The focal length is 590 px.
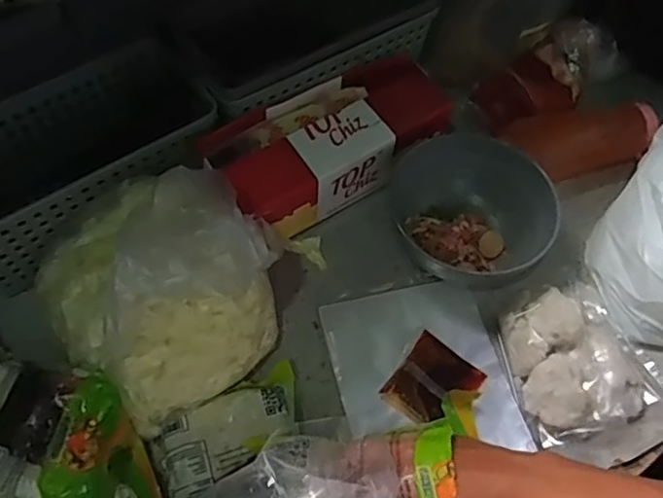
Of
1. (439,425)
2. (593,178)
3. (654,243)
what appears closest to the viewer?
(439,425)

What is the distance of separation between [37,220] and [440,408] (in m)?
0.399

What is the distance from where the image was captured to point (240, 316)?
20.49 inches

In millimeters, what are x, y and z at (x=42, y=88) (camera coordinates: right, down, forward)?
(-285, -159, 586)

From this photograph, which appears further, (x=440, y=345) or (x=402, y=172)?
(x=402, y=172)

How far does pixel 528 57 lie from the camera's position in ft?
2.265

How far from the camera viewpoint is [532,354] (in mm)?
538

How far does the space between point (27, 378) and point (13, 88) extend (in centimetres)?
28.1

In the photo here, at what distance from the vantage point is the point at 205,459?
1.593 ft

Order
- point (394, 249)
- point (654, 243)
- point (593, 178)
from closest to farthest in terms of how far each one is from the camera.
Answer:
1. point (654, 243)
2. point (394, 249)
3. point (593, 178)

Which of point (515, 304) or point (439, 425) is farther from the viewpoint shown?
point (515, 304)

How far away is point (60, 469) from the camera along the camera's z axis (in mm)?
459

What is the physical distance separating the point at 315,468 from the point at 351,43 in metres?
0.425

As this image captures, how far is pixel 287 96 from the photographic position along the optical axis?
23.94 inches

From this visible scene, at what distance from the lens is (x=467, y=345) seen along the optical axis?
57.2cm

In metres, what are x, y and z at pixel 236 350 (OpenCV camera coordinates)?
(-0.082, 0.088, 0.516)

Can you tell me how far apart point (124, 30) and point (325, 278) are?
330 millimetres

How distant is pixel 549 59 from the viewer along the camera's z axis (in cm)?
68.9

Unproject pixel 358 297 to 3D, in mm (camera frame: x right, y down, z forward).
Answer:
(27, 49, 604)

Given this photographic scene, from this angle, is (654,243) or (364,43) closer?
(654,243)

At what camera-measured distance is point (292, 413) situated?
525mm

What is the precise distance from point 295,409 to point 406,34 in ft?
1.370

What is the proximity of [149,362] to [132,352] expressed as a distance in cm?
1.5
